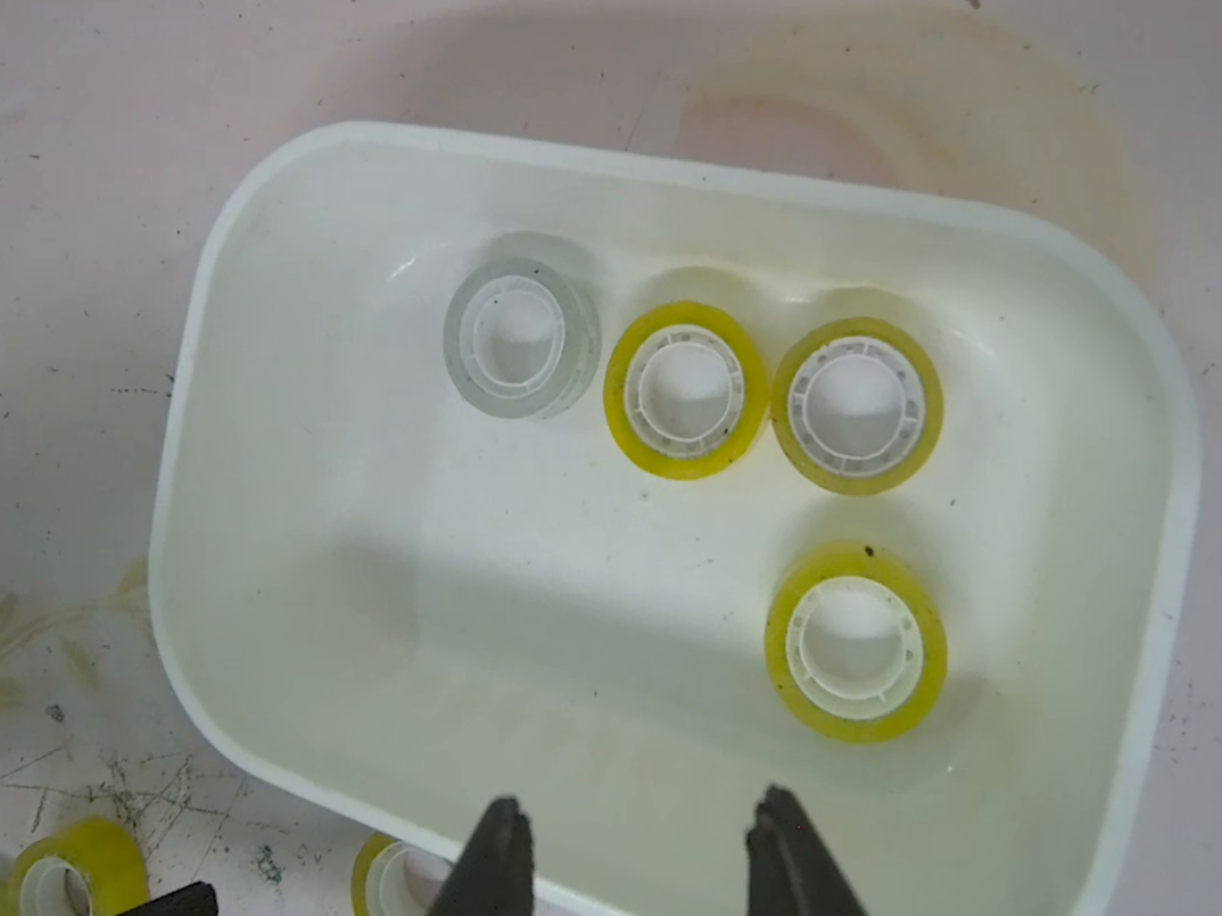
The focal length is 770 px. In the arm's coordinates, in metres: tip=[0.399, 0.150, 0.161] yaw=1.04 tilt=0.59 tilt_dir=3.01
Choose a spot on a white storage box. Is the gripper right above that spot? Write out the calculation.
White storage box: at (555, 677)
Spot straight below the gripper: (754, 615)
Error right in the image ≈ -0.065 m
Error up in the image ≈ -0.023 m
Image right, in the arm's axes = (cos(yaw), sin(yaw)) = (cos(1.04), sin(1.04)) = (0.506, 0.862)
Image up, in the arm's axes = (-sin(yaw), cos(yaw)) = (-0.862, 0.506)
Move = error right × image right + error up × image up = -0.065 × (0.506, 0.862) + (-0.023) × (-0.862, 0.506) = (-0.013, -0.068) m
New position = tip + move = (0.399, 0.150) + (-0.013, -0.068) = (0.386, 0.082) m
Length of the move = √((-0.013)² + (-0.068)²) = 0.069 m
Lined up (within 0.02 m)? 0.069 ≥ 0.02, so no
